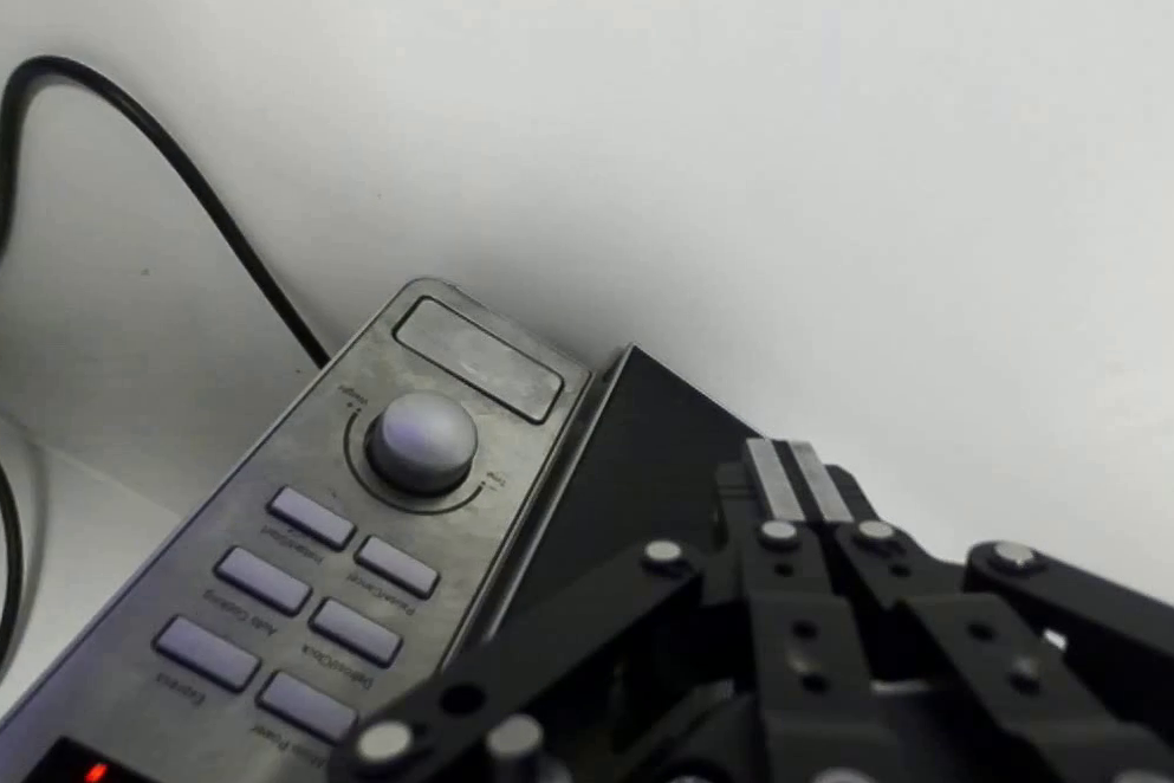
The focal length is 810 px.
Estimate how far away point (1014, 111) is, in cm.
22.4
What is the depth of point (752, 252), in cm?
27.6
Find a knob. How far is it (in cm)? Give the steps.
Location: (420, 440)
Edges: (383, 410), (465, 476)
Apparent size = √((465 - 383)² + (476 - 410)²) = 105 px
Actual size ≈ 3.2 cm
Depth = focal length × actual size / apparent size = 810 × 3.2 / 105 = 24.7 cm
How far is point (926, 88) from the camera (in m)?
0.227
